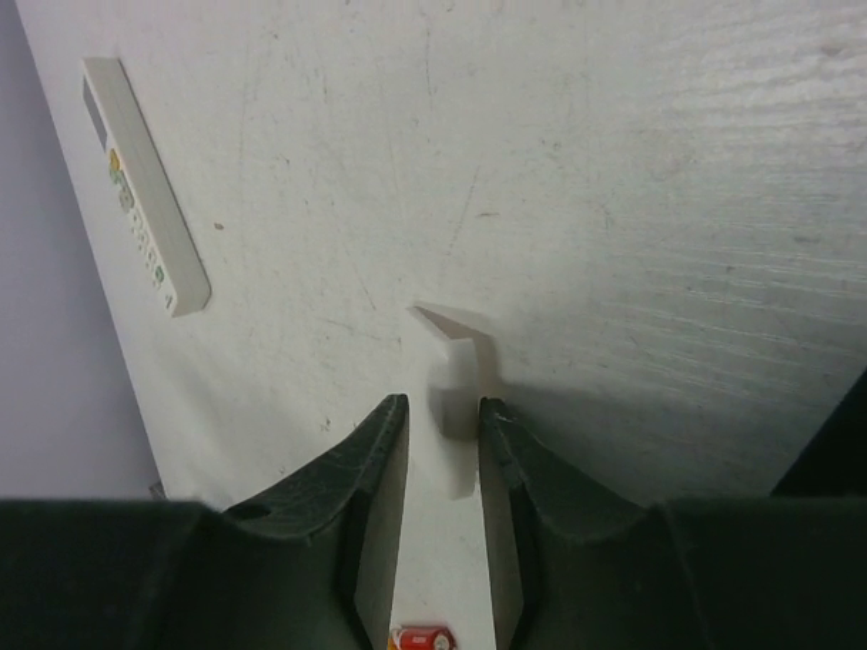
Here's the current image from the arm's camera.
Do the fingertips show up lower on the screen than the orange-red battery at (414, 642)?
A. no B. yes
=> A.
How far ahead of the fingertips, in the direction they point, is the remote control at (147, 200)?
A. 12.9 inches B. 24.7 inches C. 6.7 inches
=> C.
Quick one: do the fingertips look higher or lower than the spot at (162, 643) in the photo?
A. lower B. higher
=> B.
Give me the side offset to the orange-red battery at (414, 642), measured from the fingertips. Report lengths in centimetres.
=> 1.2 centimetres to the left
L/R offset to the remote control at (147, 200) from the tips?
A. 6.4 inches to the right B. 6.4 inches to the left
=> B.
